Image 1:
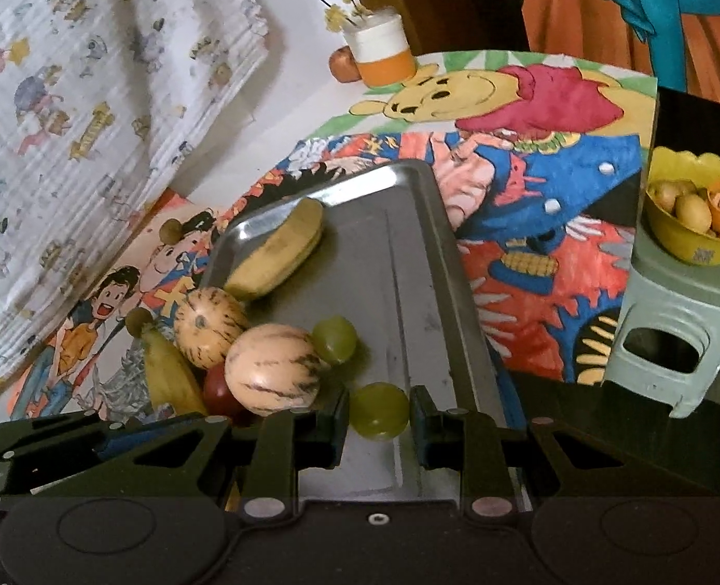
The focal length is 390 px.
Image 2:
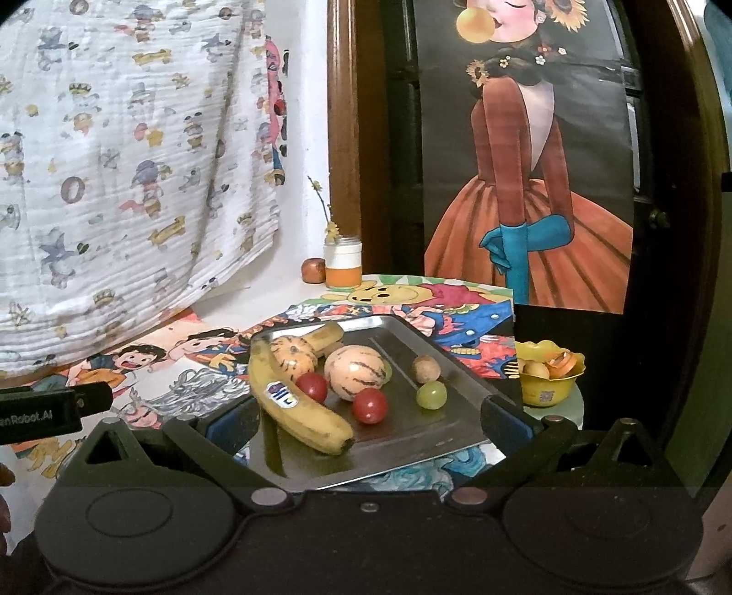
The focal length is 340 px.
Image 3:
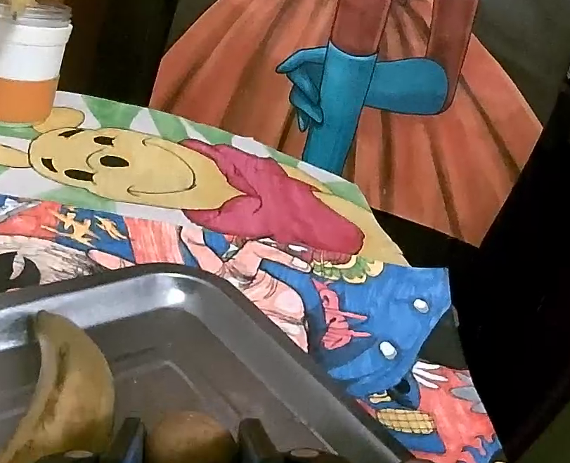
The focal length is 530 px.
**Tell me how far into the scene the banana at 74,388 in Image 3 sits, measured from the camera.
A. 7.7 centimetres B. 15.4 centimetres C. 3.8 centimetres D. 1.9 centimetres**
B.

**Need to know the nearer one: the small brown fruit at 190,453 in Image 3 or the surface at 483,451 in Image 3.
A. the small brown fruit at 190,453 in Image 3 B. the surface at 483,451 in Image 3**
A.

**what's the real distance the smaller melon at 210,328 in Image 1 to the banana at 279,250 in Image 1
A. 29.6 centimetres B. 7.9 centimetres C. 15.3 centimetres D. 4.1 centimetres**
B.

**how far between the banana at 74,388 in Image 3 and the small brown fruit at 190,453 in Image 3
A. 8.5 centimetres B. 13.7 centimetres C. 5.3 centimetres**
C.

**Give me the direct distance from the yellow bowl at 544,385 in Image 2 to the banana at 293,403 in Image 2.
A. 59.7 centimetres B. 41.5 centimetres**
A.

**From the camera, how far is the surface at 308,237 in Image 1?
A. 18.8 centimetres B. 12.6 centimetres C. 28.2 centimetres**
C.

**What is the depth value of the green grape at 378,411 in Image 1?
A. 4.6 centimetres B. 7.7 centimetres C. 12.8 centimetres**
C.

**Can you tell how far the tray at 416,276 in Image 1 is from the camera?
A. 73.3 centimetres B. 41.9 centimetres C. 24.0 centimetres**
C.

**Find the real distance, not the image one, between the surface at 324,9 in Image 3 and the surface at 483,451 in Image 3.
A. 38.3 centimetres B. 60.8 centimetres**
B.

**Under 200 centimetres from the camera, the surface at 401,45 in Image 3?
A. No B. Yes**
B.

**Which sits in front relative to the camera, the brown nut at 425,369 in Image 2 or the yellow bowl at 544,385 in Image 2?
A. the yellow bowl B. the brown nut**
B.

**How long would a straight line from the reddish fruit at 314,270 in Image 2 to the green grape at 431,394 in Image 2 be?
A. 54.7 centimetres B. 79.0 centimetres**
A.

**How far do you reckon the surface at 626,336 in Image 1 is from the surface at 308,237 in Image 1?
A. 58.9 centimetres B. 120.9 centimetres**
A.

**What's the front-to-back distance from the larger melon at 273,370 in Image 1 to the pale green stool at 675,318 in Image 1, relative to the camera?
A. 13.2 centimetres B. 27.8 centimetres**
B.

